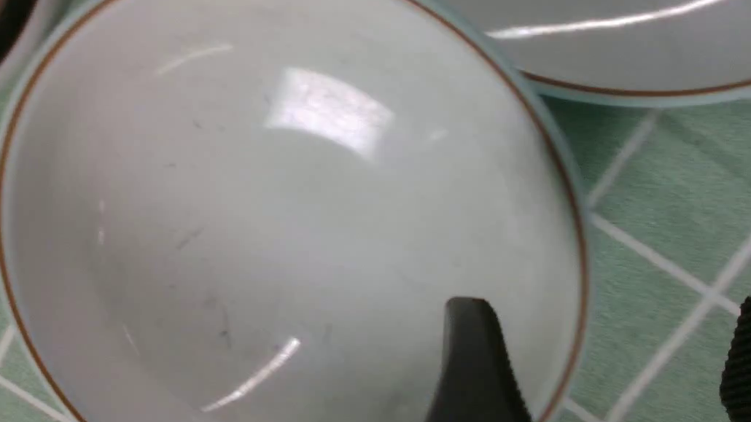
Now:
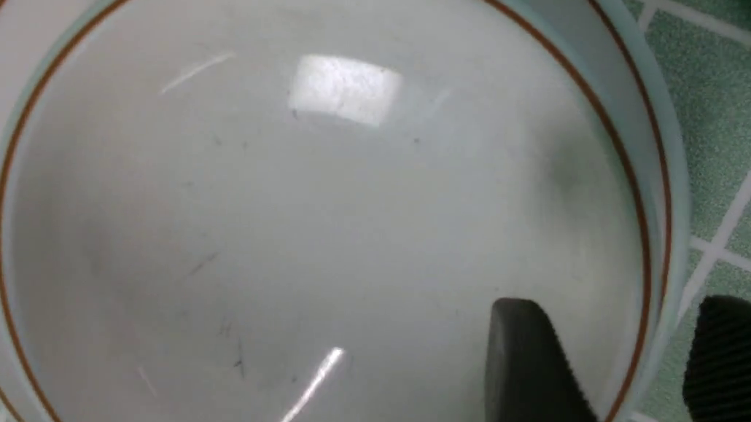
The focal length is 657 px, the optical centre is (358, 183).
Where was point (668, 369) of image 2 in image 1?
on the gripper
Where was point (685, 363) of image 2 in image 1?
on the gripper
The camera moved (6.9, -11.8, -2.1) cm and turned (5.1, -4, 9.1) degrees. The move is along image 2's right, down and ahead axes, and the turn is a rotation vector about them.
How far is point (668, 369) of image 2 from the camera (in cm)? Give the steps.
In image 1: it moves with the camera, so can't triangulate
Depth by eye ≈ 11.5 cm
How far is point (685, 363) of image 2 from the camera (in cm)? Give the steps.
In image 1: it moves with the camera, so can't triangulate
Depth by eye ≈ 10.9 cm
